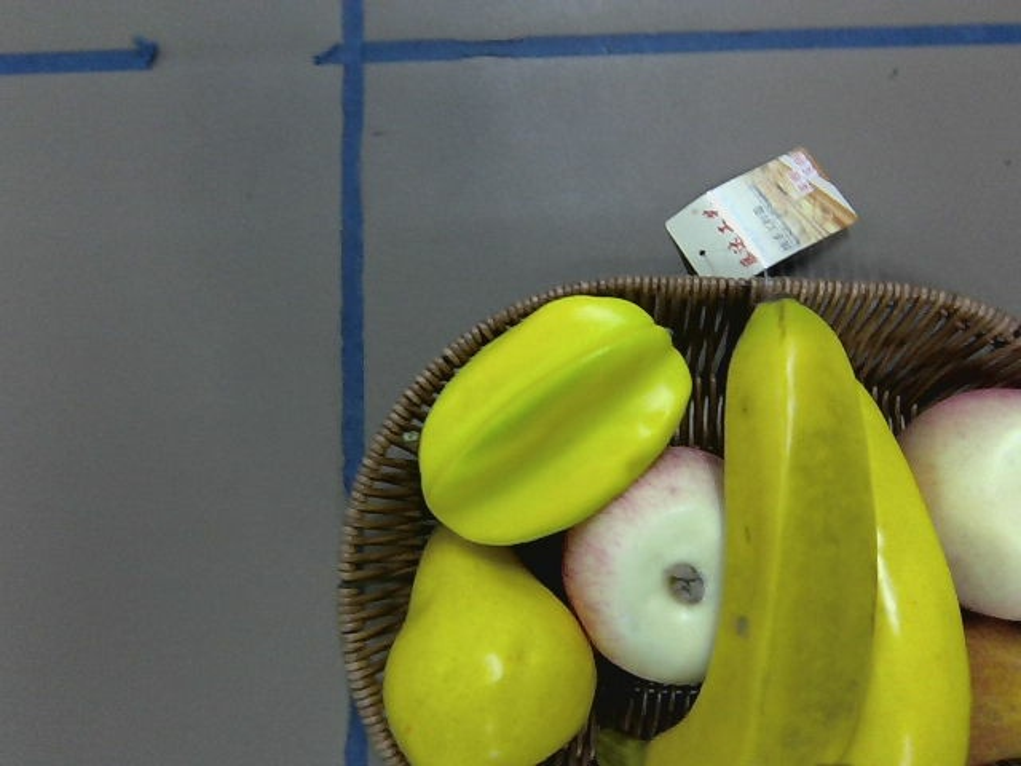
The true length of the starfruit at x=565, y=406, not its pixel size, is 103mm.
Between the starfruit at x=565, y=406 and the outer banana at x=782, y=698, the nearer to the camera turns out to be the outer banana.
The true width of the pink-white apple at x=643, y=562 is 54mm.
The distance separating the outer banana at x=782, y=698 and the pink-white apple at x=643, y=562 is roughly 55mm.
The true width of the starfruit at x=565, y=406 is 70mm.
